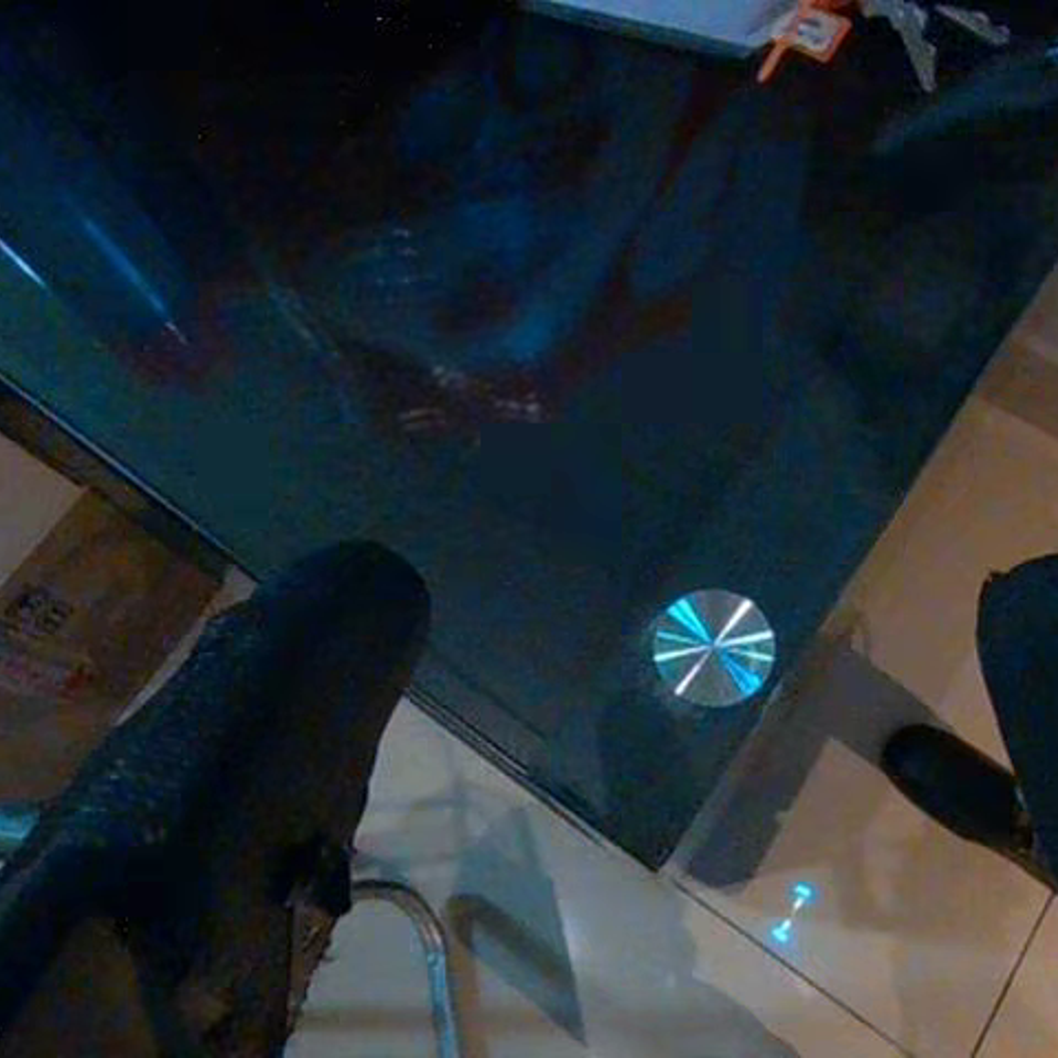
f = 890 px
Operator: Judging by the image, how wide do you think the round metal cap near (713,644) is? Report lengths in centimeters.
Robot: 2.8 centimeters
